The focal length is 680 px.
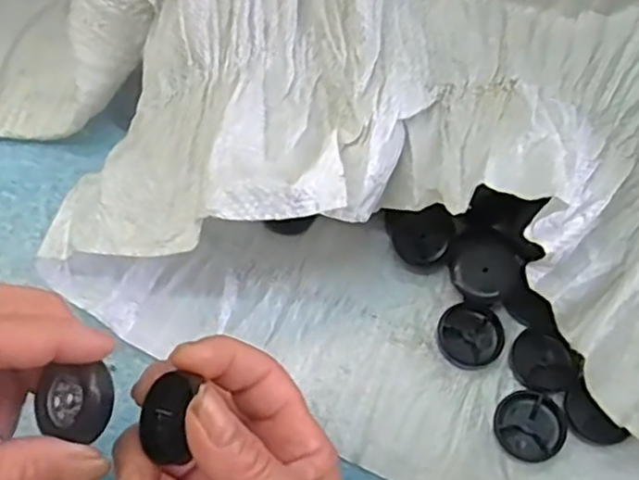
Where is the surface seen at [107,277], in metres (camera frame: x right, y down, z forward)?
(-0.104, 0.018, 0.334)

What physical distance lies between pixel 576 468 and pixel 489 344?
69mm

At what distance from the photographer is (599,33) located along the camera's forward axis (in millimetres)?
353

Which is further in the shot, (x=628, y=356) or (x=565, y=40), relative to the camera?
(x=565, y=40)

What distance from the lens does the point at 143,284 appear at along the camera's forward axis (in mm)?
342

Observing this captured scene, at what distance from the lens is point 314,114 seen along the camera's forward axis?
1.064ft

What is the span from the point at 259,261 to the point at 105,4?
154 millimetres

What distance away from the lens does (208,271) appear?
0.349 meters

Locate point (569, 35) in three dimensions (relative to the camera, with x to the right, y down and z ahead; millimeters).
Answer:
(131, -107, 356)

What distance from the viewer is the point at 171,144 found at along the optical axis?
31.5 centimetres

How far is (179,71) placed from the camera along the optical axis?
34.0 cm

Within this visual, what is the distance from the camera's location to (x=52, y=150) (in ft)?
1.233

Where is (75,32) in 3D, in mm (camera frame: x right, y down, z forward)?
(-125, -106, 347)

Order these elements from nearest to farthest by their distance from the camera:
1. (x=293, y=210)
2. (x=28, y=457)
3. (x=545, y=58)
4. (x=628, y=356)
(x=28, y=457), (x=293, y=210), (x=628, y=356), (x=545, y=58)

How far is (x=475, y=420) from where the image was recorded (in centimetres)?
32.9

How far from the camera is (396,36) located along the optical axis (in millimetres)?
351

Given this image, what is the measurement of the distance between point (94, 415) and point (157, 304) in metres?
0.114

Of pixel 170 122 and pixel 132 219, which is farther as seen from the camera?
pixel 170 122

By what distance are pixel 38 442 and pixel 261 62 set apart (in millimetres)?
205

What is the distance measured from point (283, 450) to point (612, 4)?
0.917 ft

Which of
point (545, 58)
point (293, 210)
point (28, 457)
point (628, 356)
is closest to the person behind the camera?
point (28, 457)

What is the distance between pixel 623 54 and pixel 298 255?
0.646ft
